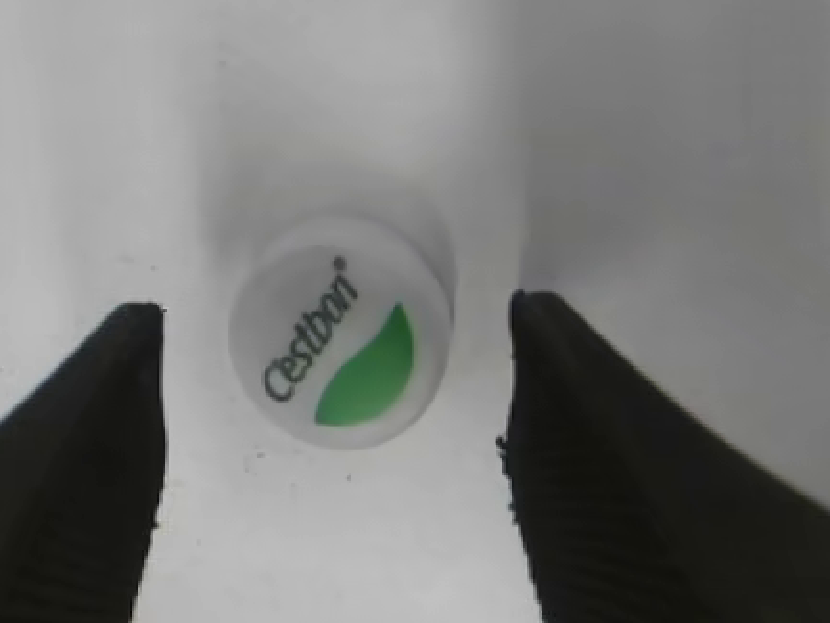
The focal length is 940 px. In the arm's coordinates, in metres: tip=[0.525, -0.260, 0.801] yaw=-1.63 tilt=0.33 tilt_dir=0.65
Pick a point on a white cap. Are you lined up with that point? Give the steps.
White cap: pixel (342, 338)
Where the gripper would land: (348, 353)
Error right in the picture ≈ -0.001 m
Error up in the picture ≈ 0.002 m
Picture right, in the arm's axes = (cos(yaw), sin(yaw)) = (cos(-1.63), sin(-1.63)) = (-0.059, -0.998)
Picture up, in the arm's axes = (-sin(yaw), cos(yaw)) = (0.998, -0.059)
Move = error right × picture right + error up × picture up = -0.001 × (-0.059, -0.998) + 0.002 × (0.998, -0.059) = (0.002, 0.001) m
Target = tip + move = (0.525, -0.260) + (0.002, 0.001) = (0.527, -0.259) m
Distance to move = √(0.002² + 0.001²) = 0.002 m
Lined up (within 0.02 m)? 0.002 < 0.02, so yes
